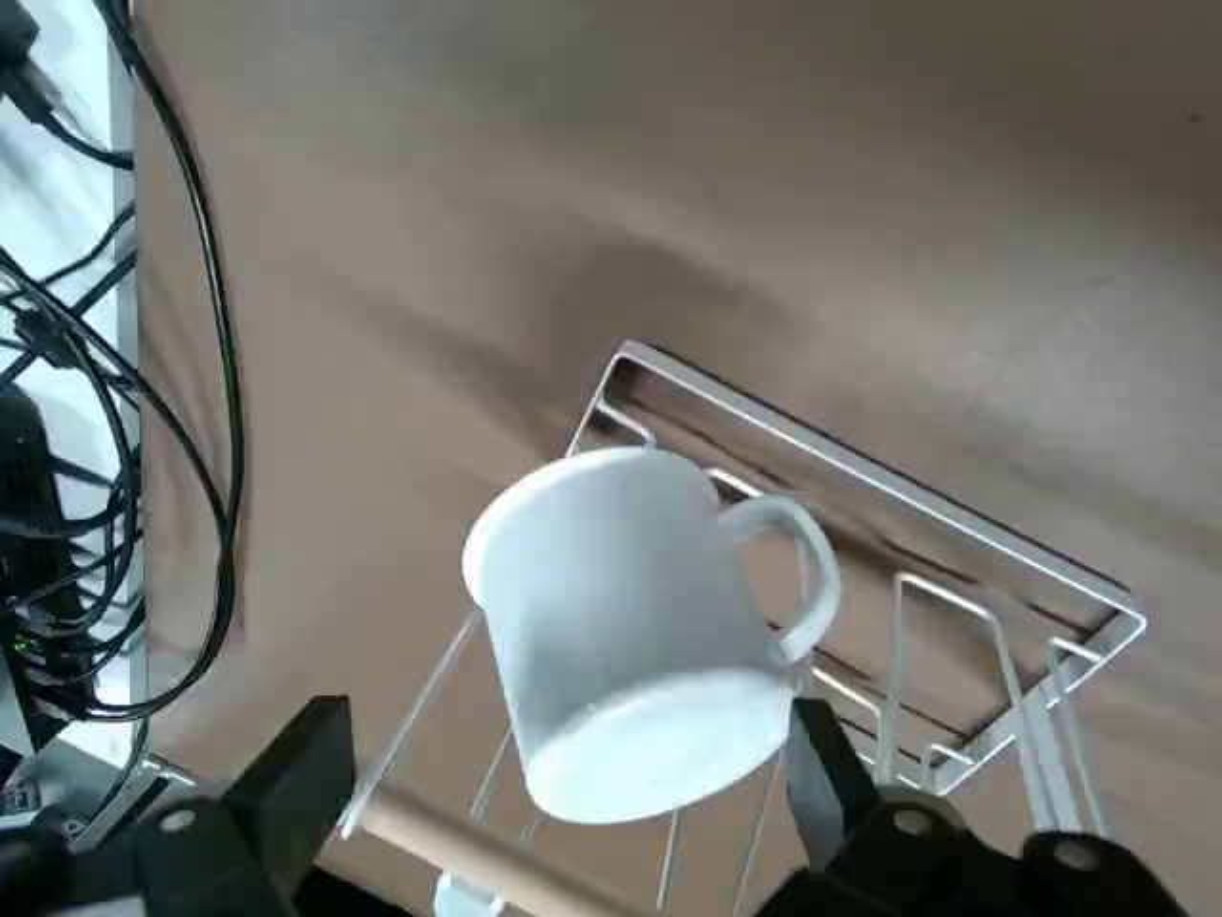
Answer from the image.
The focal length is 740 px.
Question: What does the white cup @ (640, 640) measure across? Round it. Tell me briefly.
Answer: From the image, the width of the white cup @ (640, 640) is estimated at 4 inches.

